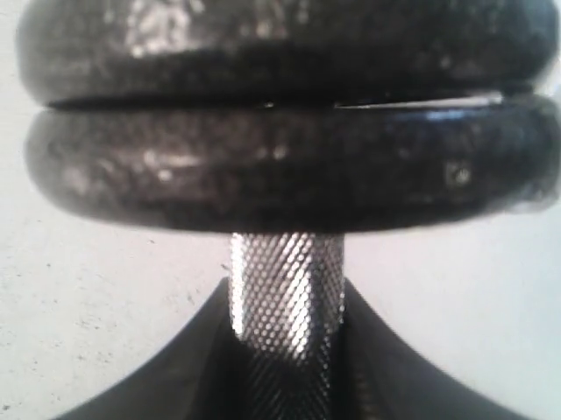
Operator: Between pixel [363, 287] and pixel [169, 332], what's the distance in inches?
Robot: Around 3.9 inches.
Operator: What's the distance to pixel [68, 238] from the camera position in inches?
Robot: Around 7.3 inches.
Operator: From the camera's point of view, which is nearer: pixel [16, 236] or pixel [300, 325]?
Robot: Pixel [300, 325].
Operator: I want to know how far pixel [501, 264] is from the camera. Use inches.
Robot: Around 10.6 inches.
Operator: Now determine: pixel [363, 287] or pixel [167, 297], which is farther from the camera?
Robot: Pixel [363, 287].
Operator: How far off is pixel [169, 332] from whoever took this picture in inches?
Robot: Around 7.3 inches.
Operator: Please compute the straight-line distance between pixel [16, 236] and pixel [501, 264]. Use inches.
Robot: Around 10.4 inches.
